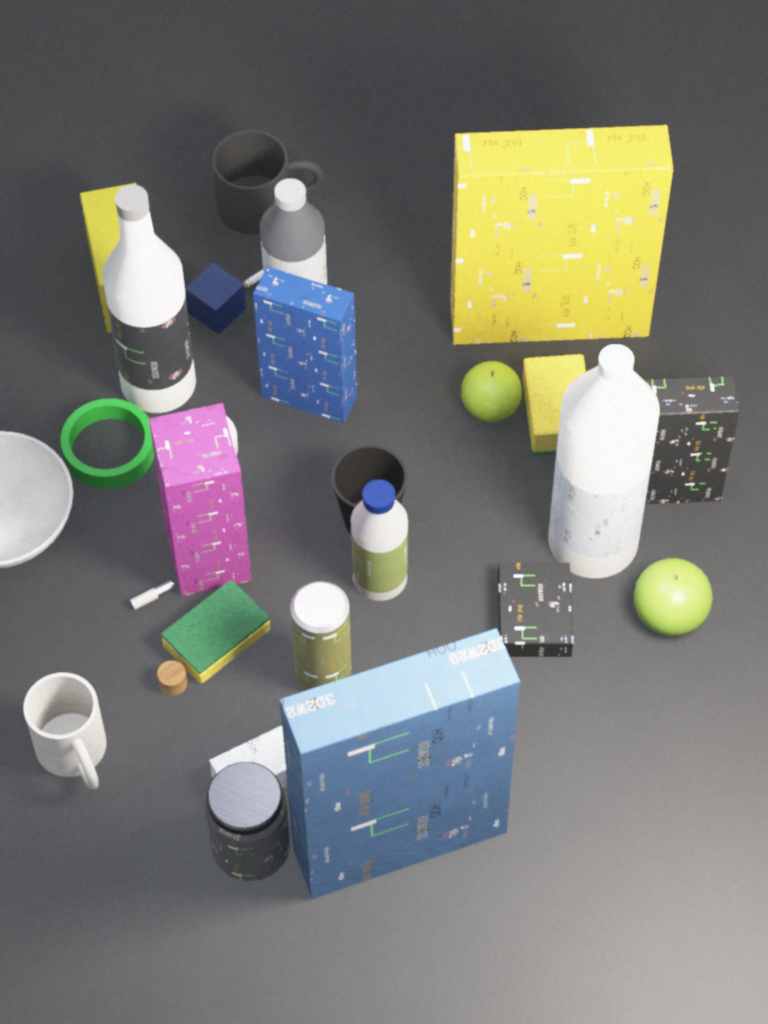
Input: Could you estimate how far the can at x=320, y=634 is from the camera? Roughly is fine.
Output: 7 feet
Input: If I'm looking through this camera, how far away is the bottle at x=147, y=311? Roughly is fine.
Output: 8 feet
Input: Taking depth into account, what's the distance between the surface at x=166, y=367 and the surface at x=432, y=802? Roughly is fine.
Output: 2 feet
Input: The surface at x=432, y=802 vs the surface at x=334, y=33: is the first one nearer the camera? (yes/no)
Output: yes
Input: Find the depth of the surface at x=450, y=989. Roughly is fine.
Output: 7 feet
